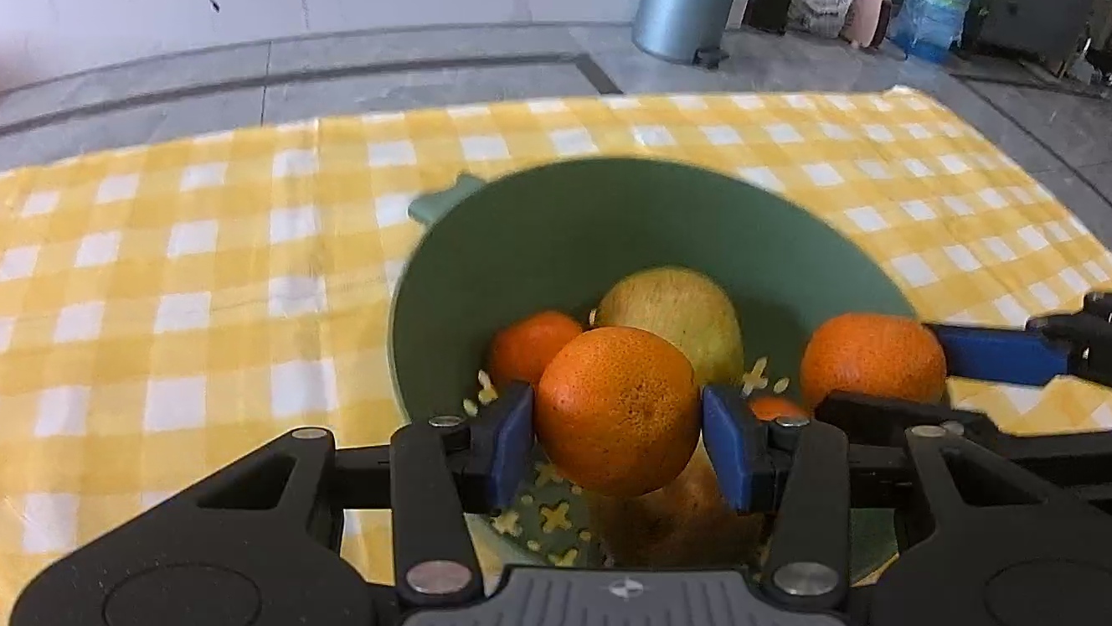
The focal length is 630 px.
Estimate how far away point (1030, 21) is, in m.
2.521
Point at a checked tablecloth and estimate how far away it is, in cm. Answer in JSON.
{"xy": [162, 273], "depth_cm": 26.2}
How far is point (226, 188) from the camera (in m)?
0.321
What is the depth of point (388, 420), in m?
0.239
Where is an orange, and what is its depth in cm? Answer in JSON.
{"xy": [619, 400], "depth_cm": 13.3}
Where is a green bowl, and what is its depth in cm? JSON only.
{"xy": [556, 206], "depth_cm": 26.2}
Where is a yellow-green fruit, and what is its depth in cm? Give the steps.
Location: (677, 313)
Opposite edges: (619, 281), (743, 355)
Size in pixels = √((743 - 619)² + (355 - 281)²) = 144 px
True size ≈ 5.8 cm
Depth = focal length · true size / size in pixels = 630 · 5.8 / 144 = 25.4 cm
